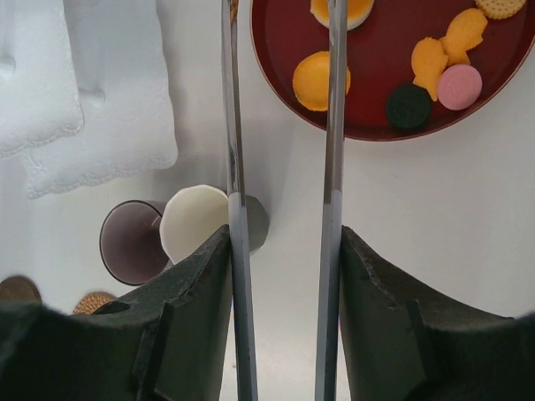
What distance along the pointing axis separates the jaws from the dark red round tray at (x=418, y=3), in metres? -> ~0.332 m
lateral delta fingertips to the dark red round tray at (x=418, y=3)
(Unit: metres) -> Right by 0.141 m
